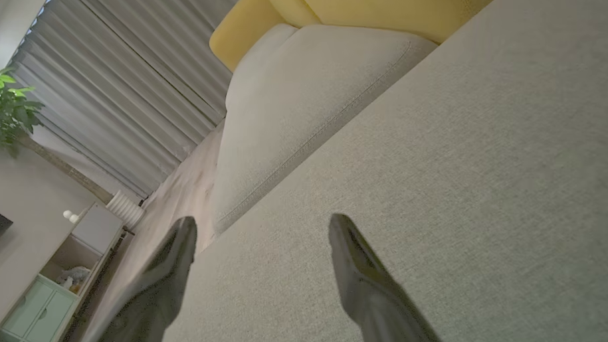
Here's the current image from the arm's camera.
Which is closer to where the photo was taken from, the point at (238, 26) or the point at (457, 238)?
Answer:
point at (457, 238)
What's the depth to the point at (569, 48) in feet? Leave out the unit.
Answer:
0.9
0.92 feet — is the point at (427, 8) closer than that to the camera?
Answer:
no
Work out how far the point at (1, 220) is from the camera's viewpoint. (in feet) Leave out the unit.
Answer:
7.4
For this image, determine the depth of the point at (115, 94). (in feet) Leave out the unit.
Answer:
11.5
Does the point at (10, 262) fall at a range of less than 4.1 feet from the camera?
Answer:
no
